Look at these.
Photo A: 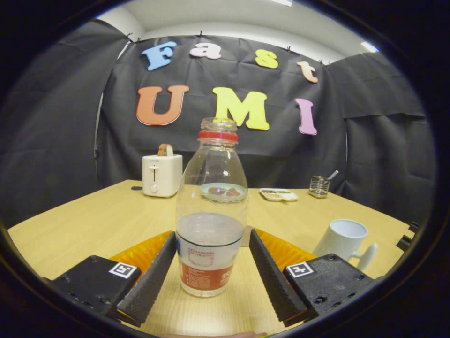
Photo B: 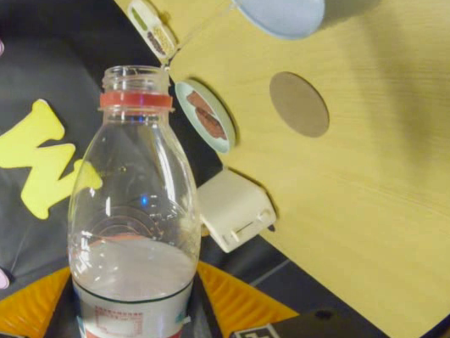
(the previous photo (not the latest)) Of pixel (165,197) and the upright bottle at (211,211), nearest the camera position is the upright bottle at (211,211).
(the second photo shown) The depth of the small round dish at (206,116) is 596 millimetres.
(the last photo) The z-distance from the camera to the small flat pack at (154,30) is 517 millimetres.
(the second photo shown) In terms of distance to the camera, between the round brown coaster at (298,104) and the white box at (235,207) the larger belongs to the white box.
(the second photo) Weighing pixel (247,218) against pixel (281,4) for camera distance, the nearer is pixel (281,4).
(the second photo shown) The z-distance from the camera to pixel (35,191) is 713 millimetres.
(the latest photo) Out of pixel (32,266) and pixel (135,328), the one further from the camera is pixel (32,266).
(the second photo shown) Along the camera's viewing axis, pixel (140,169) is 97 millimetres out.
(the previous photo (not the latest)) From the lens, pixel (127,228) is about 251 millimetres away.
